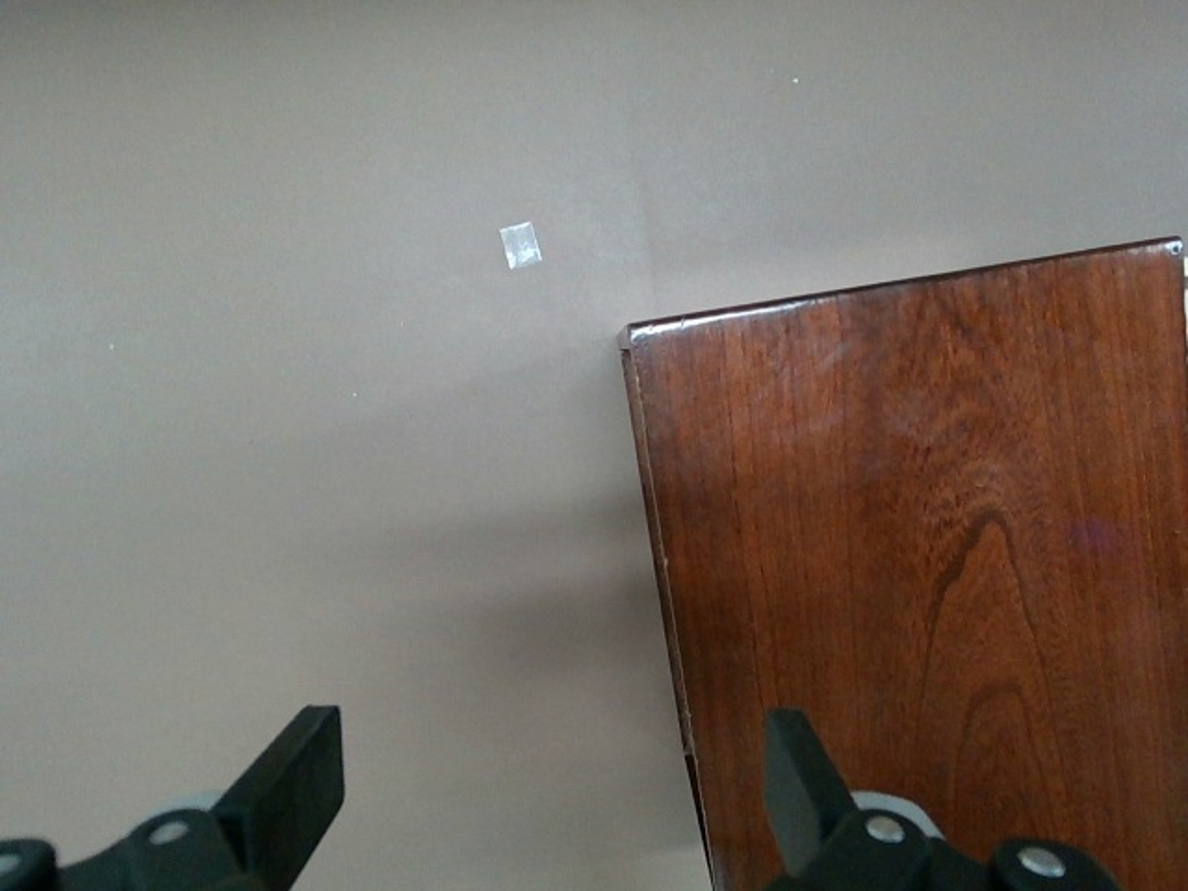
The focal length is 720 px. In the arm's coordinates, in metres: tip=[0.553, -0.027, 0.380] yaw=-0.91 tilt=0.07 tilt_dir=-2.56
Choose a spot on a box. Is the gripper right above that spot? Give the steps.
Box: pixel (929, 559)
Where the gripper would land: (589, 454)
Error right in the image ≈ 0.168 m
Error up in the image ≈ -0.022 m
Image right, in the arm's axes = (cos(yaw), sin(yaw)) = (cos(-0.91), sin(-0.91)) = (0.614, -0.790)
Image up, in the arm's axes = (-sin(yaw), cos(yaw)) = (0.790, 0.614)
Move = error right × image right + error up × image up = 0.168 × (0.614, -0.790) + (-0.022) × (0.790, 0.614) = (0.086, -0.146) m
Goal = tip + move = (0.553, -0.027) + (0.086, -0.146) = (0.639, -0.173) m
Length of the move = √(0.086² + (-0.146)²) = 0.169 m
Lined up (within 0.02 m)? 0.169 ≥ 0.02, so no
